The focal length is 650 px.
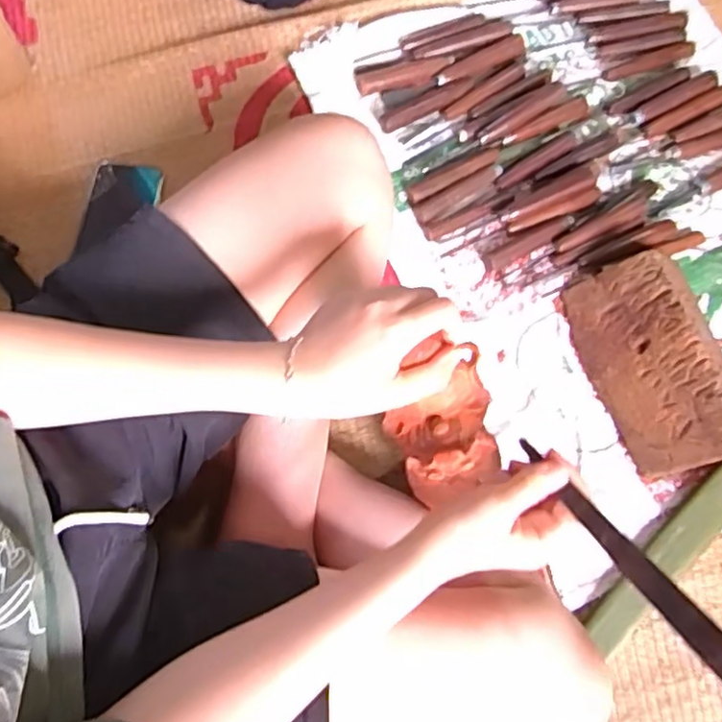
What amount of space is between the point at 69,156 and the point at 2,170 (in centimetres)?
7.6

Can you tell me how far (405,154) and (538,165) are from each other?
149mm

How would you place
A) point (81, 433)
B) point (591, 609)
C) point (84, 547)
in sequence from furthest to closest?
point (591, 609) → point (81, 433) → point (84, 547)

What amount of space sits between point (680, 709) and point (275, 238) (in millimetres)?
556

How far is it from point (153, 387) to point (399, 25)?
1.872ft

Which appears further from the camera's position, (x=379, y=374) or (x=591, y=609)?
(x=591, y=609)

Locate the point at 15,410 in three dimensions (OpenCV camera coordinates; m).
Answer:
(-0.213, 0.031, 0.392)

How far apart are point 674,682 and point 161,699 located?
1.555ft

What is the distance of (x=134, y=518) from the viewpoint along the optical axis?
0.425 meters

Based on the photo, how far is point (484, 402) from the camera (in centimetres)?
47.2

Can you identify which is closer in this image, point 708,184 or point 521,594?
point 521,594

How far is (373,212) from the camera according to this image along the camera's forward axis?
0.560m

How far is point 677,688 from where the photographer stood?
603mm

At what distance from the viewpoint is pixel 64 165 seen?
0.729m

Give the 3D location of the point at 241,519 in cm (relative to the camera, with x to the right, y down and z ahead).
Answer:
(-9.9, 13.1, 53.2)

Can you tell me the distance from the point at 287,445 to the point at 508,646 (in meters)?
0.232

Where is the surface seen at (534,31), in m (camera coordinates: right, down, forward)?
(0.207, -0.395, 0.774)

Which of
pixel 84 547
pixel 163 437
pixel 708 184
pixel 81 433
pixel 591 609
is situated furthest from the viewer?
pixel 708 184

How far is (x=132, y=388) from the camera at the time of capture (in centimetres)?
40.6

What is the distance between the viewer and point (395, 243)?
706 mm

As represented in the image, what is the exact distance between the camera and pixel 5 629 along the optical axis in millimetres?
303

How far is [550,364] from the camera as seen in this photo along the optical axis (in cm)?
67.4

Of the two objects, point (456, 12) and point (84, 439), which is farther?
point (456, 12)
